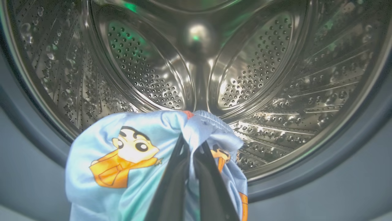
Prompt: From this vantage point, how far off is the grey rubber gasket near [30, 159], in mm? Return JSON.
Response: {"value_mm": 115}

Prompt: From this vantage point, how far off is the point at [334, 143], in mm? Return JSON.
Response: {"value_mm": 155}

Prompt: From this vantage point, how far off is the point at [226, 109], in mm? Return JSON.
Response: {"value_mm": 453}

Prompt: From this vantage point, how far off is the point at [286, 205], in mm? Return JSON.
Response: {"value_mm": 157}

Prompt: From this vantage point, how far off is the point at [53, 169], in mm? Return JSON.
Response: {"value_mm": 129}

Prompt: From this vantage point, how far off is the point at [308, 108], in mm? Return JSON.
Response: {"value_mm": 308}

